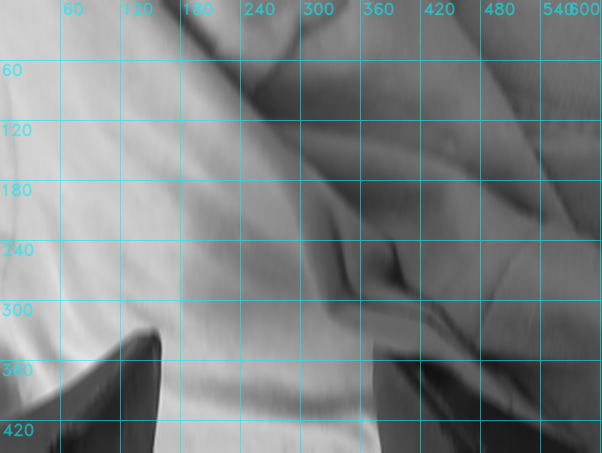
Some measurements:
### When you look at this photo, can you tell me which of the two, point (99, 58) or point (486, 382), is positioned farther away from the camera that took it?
point (99, 58)

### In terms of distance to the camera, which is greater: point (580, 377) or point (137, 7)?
point (137, 7)

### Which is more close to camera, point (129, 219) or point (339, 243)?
point (339, 243)

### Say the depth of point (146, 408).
13.0 centimetres

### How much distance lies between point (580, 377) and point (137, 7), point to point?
10.6 centimetres

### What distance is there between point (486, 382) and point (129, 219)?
9.0 centimetres

